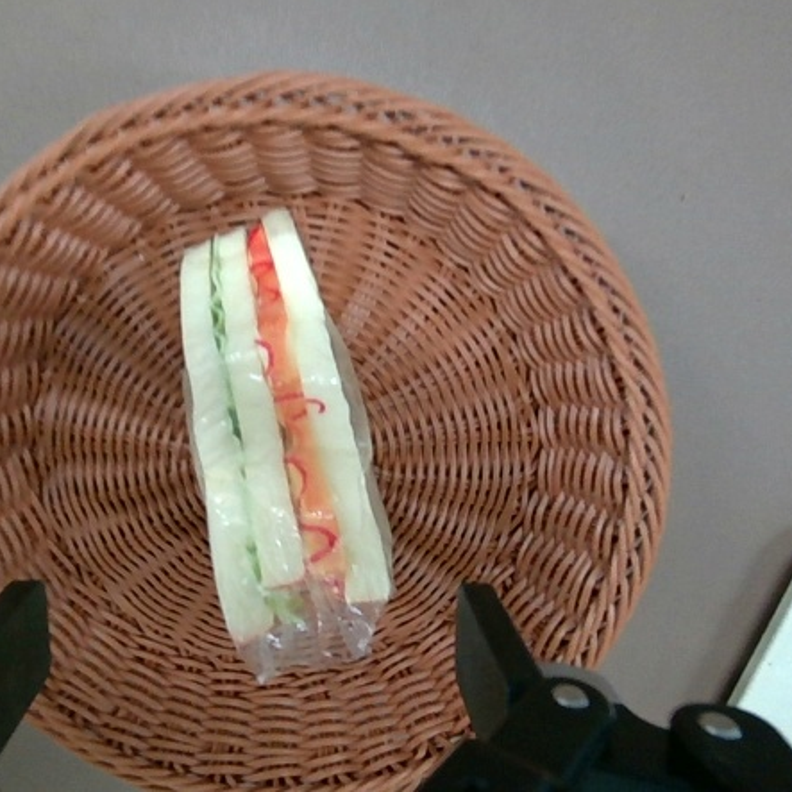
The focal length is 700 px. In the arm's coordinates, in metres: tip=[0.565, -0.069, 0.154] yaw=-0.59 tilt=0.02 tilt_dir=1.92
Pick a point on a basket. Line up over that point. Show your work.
Basket: pixel (501, 363)
Going straight down, the gripper lands at: (268, 529)
Gap right in the image ~ 0.093 m
Gap up in the image ~ 0.034 m
Image right, in the arm's axes = (cos(yaw), sin(yaw)) = (cos(-0.59), sin(-0.59)) = (0.831, -0.556)
Image up, in the arm's axes = (-sin(yaw), cos(yaw)) = (0.556, 0.831)
Move = gap right * image right + gap up * image up = 0.093 * (0.831, -0.556) + 0.034 * (0.556, 0.831) = (0.096, -0.023) m
New position = tip + move = (0.565, -0.069) + (0.096, -0.023) = (0.661, -0.092) m
Distance to move = sqrt(0.096**2 + (-0.023)**2) = 0.099 m
Lined up before the move (within 0.02 m)? 0.099 >= 0.02, so no
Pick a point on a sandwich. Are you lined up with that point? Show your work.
Sandwich: pixel (274, 424)
Going straight down, the gripper lands at: (268, 529)
Gap right in the image ~ 0.001 m
Gap up in the image ~ 0.029 m
Image right, in the arm's axes = (cos(yaw), sin(yaw)) = (cos(-0.59), sin(-0.59)) = (0.831, -0.556)
Image up, in the arm's axes = (-sin(yaw), cos(yaw)) = (0.556, 0.831)
Move = gap right * image right + gap up * image up = 0.001 * (0.831, -0.556) + 0.029 * (0.556, 0.831) = (0.017, 0.024) m
New position = tip + move = (0.565, -0.069) + (0.017, 0.024) = (0.582, -0.045) m
Distance to move = sqrt(0.017**2 + 0.024**2) = 0.029 m
Lined up (within 0.02 m)? 0.029 >= 0.02, so no
